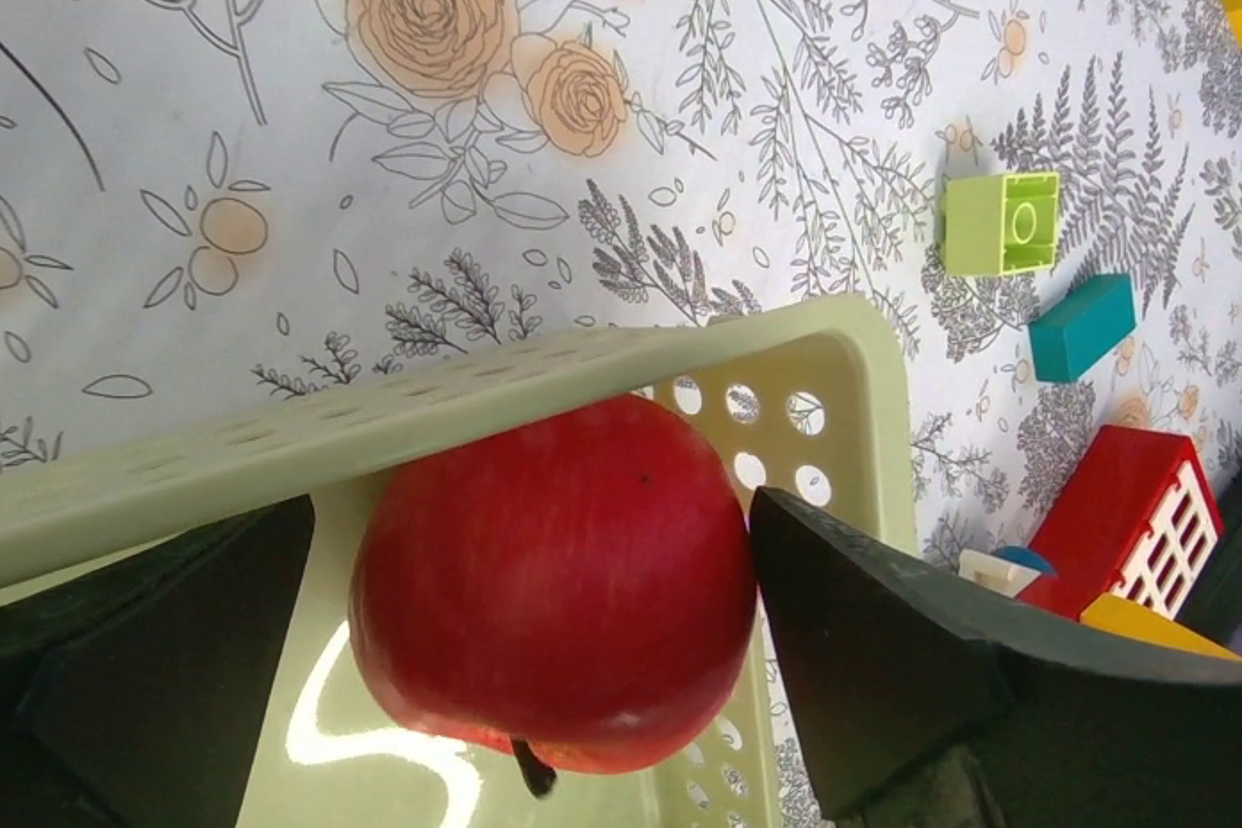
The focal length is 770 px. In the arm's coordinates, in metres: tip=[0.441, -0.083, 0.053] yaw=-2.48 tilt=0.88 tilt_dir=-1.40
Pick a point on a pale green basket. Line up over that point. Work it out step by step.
Pale green basket: at (787, 389)
Going straight down, the gripper lands at: (526, 504)
Error right in the image ≈ 0.041 m
Error up in the image ≈ 0.022 m
Image right, in the arm's axes = (cos(yaw), sin(yaw)) = (cos(-2.48), sin(-2.48)) = (-0.789, -0.614)
Image up, in the arm's axes = (-sin(yaw), cos(yaw)) = (0.614, -0.789)
Move = error right × image right + error up × image up = 0.041 × (-0.789, -0.614) + 0.022 × (0.614, -0.789) = (-0.019, -0.043) m
Target = tip + move = (0.441, -0.083) + (-0.019, -0.043) = (0.422, -0.126) m
Length of the move = √((-0.019)² + (-0.043)²) = 0.047 m
Already lined up (within 0.02 m)? 0.047 ≥ 0.02, so no
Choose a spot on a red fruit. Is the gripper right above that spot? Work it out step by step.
Red fruit: at (552, 587)
Going straight down, the gripper lands at: (526, 504)
Error right in the image ≈ -0.013 m (as if seen from straight overhead; perspective puts the point's pixel right of the landing spot)
Error up in the image ≈ -0.004 m
Image right, in the arm's axes = (cos(yaw), sin(yaw)) = (cos(-2.48), sin(-2.48)) = (-0.789, -0.614)
Image up, in the arm's axes = (-sin(yaw), cos(yaw)) = (0.614, -0.789)
Move = error right × image right + error up × image up = -0.013 × (-0.789, -0.614) + (-0.004) × (0.614, -0.789) = (0.008, 0.011) m
Target = tip + move = (0.441, -0.083) + (0.008, 0.011) = (0.449, -0.072) m
Length of the move = √(0.008² + 0.011²) = 0.014 m
Lined up (within 0.02 m)? 0.014 < 0.02, so yes
